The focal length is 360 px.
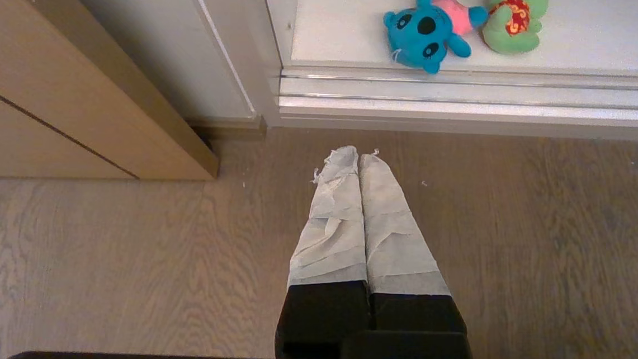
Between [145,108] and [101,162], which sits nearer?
[145,108]

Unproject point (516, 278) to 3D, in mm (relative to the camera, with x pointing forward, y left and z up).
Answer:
(669, -365, -183)

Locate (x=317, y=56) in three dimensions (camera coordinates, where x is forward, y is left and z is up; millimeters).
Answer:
(746, 3, 253)

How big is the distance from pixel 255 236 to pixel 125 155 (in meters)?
0.272

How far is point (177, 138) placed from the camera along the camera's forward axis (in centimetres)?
54.6

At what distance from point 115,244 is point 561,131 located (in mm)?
930

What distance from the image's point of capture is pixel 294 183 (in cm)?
74.7

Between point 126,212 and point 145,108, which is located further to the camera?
point 126,212

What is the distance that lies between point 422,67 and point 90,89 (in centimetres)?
54.1

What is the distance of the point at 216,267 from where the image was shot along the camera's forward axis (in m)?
0.698

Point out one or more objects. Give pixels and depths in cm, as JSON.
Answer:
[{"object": "wood floor", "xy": [549, 239], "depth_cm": 69.0}]

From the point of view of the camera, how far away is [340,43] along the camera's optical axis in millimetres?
752

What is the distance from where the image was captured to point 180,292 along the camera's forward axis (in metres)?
0.685

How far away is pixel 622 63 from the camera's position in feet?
2.329

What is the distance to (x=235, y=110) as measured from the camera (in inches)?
27.25

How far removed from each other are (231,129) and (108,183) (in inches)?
11.30

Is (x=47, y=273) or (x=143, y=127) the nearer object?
(x=143, y=127)

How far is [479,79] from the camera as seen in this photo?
72.3cm
